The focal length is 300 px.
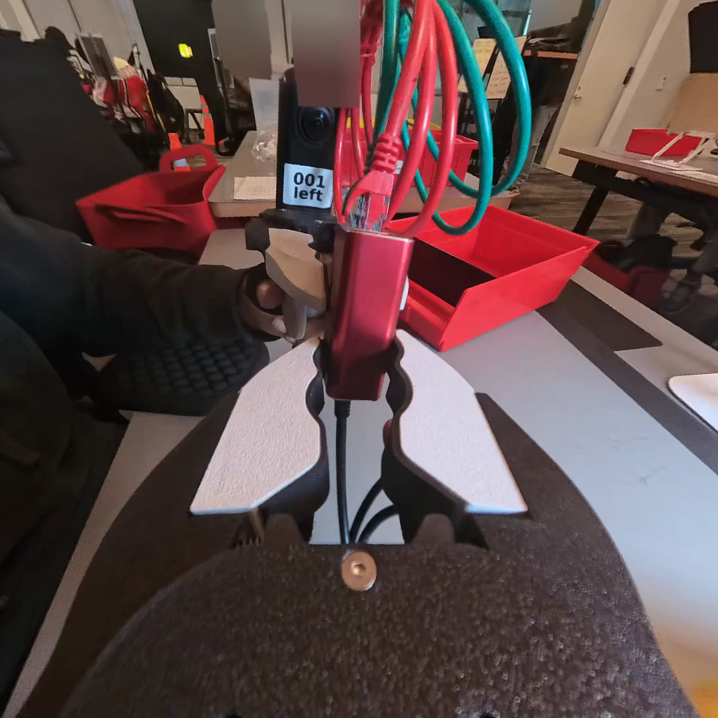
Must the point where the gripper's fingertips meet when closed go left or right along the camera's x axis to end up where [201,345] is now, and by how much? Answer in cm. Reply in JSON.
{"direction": "left", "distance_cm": 19.5}

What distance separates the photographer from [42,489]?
0.740 ft

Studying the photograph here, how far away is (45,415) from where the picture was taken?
9.85 inches

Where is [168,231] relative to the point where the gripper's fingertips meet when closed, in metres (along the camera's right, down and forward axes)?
(-0.432, -0.281, 0.541)

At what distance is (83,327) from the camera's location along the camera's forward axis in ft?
1.08

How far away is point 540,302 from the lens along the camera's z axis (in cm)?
47.4

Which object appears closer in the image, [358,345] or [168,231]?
[358,345]

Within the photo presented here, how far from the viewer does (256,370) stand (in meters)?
0.35

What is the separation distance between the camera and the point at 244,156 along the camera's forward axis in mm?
1042

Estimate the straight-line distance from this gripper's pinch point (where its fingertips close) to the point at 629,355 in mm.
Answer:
462

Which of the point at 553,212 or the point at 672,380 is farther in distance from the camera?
the point at 553,212

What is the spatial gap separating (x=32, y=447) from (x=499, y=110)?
13.018 ft

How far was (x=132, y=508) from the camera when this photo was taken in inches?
2.46

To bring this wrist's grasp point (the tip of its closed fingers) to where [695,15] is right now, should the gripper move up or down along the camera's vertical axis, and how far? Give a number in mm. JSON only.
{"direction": "up", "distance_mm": 1374}

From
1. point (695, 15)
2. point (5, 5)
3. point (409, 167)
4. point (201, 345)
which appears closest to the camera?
point (409, 167)

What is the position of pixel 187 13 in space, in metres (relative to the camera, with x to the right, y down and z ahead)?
(-2.209, -4.439, 3.872)

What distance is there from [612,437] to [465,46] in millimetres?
367

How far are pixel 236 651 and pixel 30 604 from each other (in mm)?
277

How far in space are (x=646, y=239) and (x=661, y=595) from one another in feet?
7.41

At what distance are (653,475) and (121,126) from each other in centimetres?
468.2

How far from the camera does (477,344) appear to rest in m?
0.42

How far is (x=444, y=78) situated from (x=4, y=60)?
1.17m

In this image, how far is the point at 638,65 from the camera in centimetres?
344.5

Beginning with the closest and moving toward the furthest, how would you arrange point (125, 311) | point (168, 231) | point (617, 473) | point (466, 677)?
point (466, 677) < point (617, 473) < point (125, 311) < point (168, 231)

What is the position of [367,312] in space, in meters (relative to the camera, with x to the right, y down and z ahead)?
(0.003, -0.017, 0.111)

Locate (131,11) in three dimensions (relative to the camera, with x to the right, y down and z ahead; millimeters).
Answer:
(-3058, -4676, 4048)

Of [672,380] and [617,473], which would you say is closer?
[617,473]
